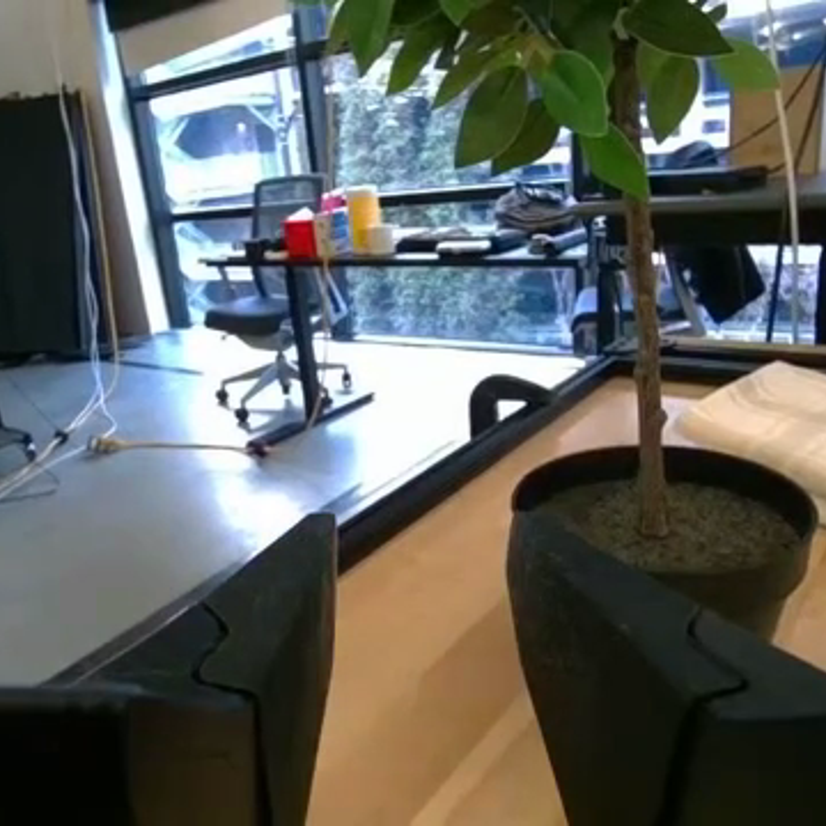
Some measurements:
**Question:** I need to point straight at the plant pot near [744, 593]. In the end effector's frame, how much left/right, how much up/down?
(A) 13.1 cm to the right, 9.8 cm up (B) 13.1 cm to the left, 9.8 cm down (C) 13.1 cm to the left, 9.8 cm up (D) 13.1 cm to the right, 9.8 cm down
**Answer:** D

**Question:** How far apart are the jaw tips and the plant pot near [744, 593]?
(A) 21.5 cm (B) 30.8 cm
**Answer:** A

